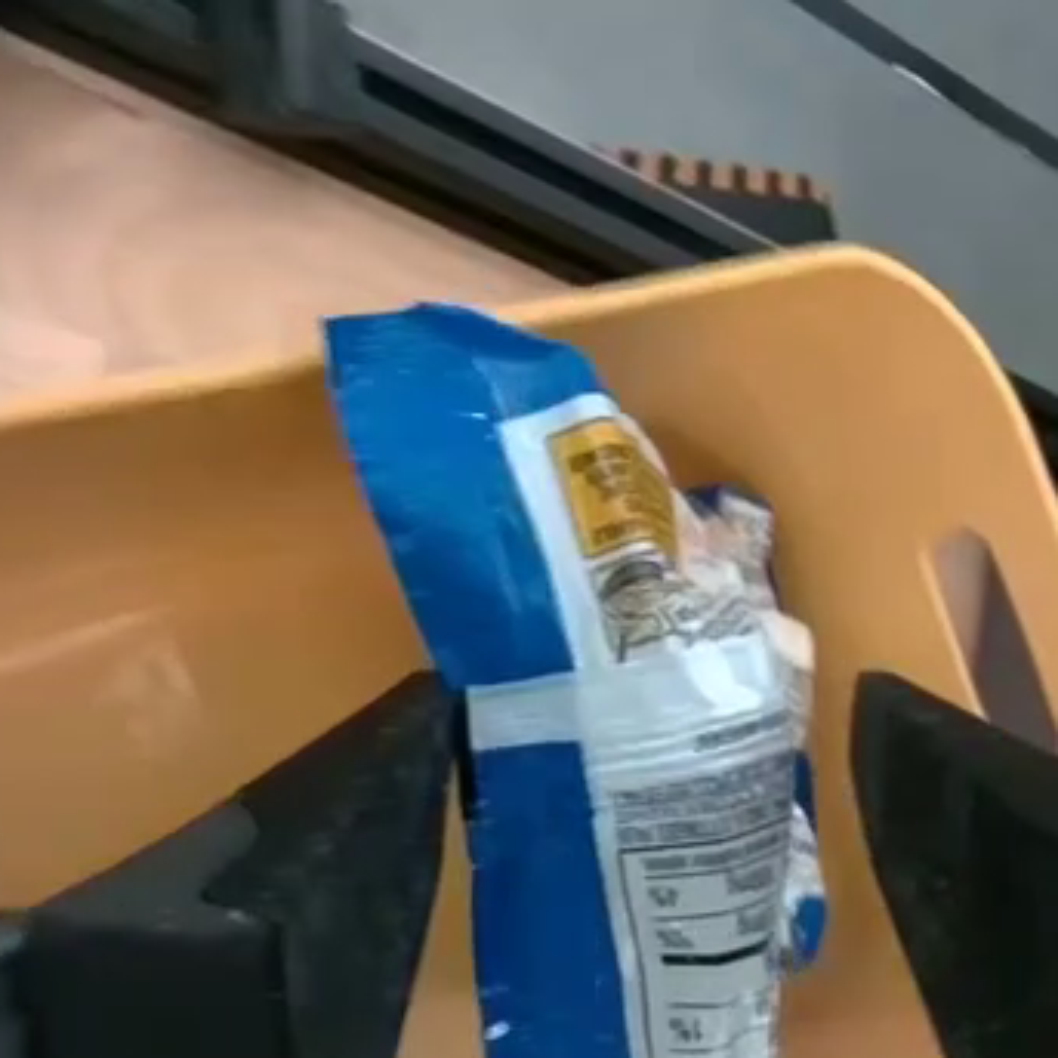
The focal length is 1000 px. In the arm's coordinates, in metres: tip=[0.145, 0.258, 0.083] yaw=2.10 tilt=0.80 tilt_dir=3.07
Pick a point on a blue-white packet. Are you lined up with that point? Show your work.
Blue-white packet: at (584, 606)
Spot straight below the gripper: (647, 709)
Offset right in the image ~ -0.014 m
Offset up in the image ~ 0.007 m
Image right, in the arm's axes = (cos(yaw), sin(yaw)) = (cos(2.10), sin(2.10)) = (-0.505, 0.863)
Image up, in the arm's axes = (-sin(yaw), cos(yaw)) = (-0.863, -0.505)
Move = offset right * image right + offset up * image up = -0.014 * (-0.505, 0.863) + 0.007 * (-0.863, -0.505) = (0.001, -0.016) m
Goal = tip + move = (0.145, 0.258) + (0.001, -0.016) = (0.146, 0.242) m
Length of the move = sqrt(0.001**2 + (-0.016)**2) = 0.016 m
Lined up (within 0.02 m)? 0.016 < 0.02, so yes
